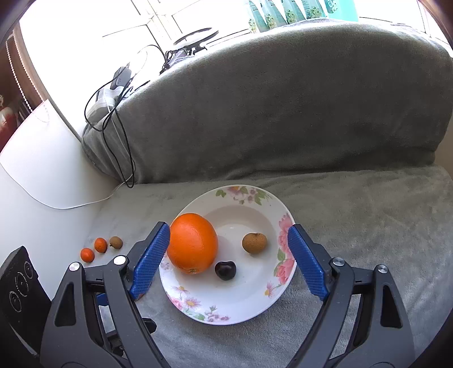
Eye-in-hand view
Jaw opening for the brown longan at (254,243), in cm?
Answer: Roughly 2.9 centimeters.
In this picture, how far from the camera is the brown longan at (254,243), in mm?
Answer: Roughly 184 millimeters.
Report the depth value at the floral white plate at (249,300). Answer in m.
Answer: Roughly 0.145 meters.
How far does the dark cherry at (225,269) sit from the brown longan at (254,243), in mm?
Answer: Roughly 45 millimeters.
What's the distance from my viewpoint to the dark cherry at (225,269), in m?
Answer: Roughly 0.178 meters.
